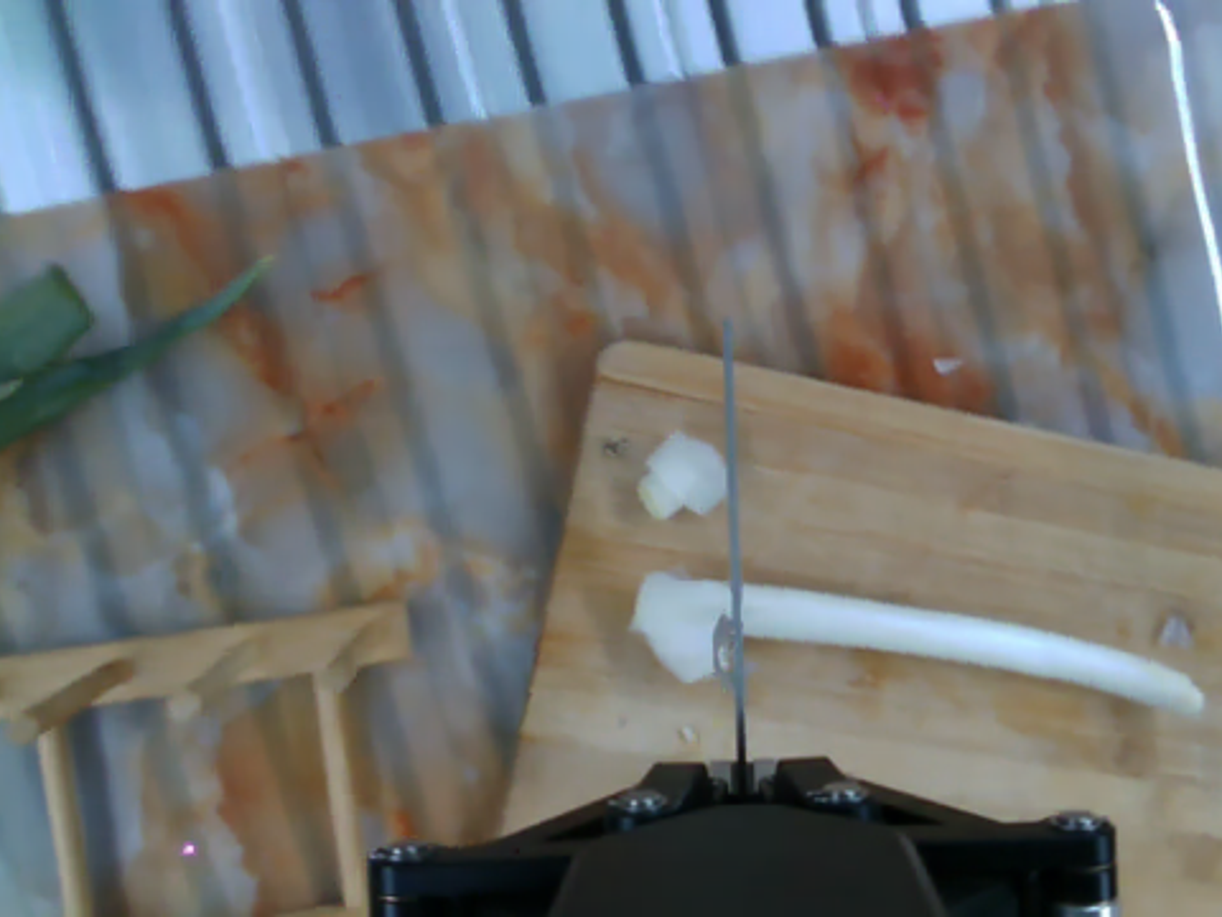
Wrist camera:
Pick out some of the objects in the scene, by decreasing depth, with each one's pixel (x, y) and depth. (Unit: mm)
white leek piece: [683, 472], 440 mm
white leek piece: [678, 617], 436 mm

